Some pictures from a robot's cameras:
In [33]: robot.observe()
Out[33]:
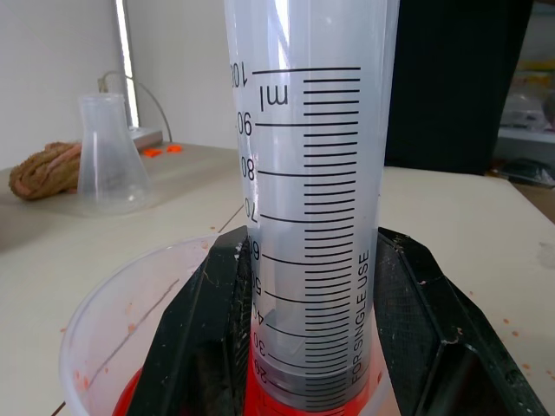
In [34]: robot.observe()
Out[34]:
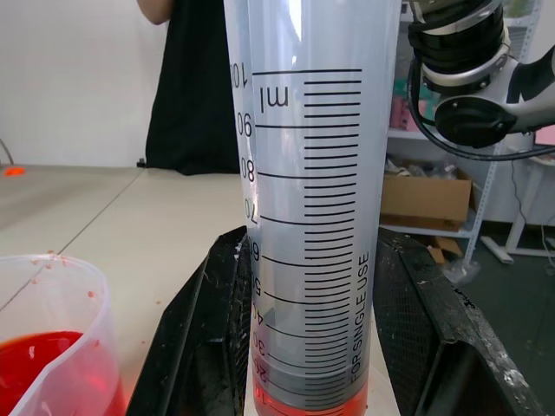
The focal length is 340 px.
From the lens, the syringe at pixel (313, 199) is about 0.07 metres away.
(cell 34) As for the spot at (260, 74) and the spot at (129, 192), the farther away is the spot at (129, 192).
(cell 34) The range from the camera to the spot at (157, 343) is 0.06 metres.
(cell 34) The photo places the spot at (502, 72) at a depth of 0.28 metres.
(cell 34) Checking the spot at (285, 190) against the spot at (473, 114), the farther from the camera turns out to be the spot at (473, 114).
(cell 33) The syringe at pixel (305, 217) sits 0.08 metres from the camera.
